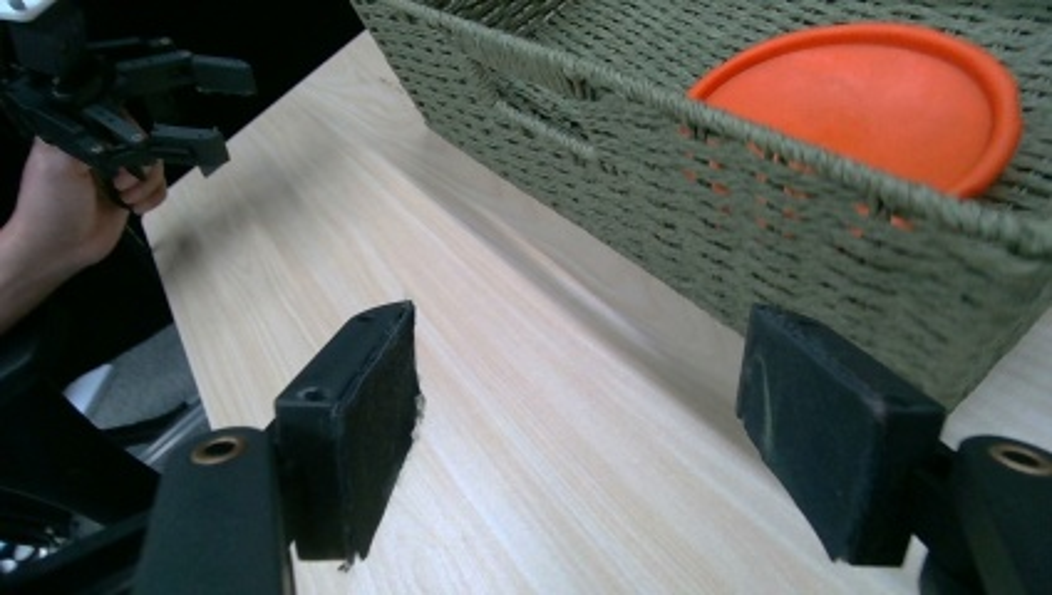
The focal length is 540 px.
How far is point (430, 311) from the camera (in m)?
0.324
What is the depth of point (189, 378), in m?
1.458
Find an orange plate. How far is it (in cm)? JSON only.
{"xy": [891, 92], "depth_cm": 26.2}
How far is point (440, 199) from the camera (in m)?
0.377
